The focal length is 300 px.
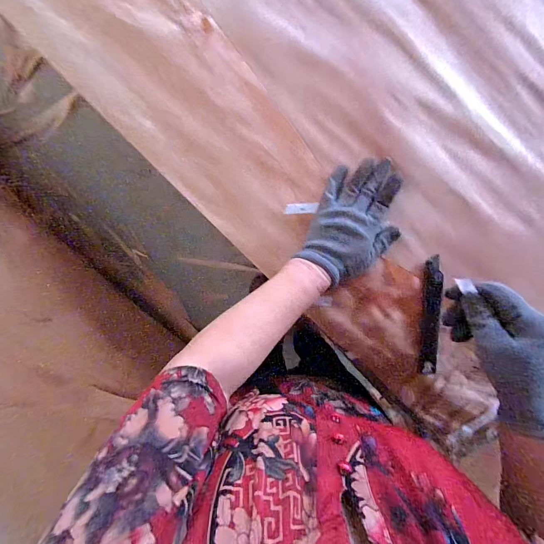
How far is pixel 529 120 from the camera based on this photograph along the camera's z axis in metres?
0.371

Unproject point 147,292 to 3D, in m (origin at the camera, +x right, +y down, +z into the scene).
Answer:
(-0.570, 0.092, 1.370)

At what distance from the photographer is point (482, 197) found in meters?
0.385

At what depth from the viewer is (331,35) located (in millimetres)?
372

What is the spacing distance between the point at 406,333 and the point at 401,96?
1.016 feet

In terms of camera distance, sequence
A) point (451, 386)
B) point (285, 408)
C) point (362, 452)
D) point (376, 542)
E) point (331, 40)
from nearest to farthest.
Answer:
point (376, 542) → point (362, 452) → point (285, 408) → point (331, 40) → point (451, 386)

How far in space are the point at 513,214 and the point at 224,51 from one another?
0.430 m

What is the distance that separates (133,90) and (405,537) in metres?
0.566

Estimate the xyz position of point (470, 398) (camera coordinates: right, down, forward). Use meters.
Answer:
(0.279, 0.178, 0.422)

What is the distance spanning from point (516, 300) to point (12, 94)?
6.079 ft

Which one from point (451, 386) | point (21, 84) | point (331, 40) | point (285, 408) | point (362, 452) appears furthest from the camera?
point (21, 84)

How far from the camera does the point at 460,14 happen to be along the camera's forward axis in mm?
360

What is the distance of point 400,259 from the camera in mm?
405

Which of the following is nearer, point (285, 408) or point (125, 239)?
point (285, 408)

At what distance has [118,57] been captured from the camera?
422 mm

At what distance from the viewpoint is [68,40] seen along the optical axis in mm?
432

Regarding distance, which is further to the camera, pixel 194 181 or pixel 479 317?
pixel 194 181

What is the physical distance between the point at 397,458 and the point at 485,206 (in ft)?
1.064

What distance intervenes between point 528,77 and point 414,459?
45.3cm

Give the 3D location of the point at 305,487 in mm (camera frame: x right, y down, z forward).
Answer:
(24, 151, 210)

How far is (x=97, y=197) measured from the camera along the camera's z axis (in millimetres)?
1343

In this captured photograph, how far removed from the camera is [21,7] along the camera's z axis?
437 mm

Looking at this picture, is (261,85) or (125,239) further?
(125,239)
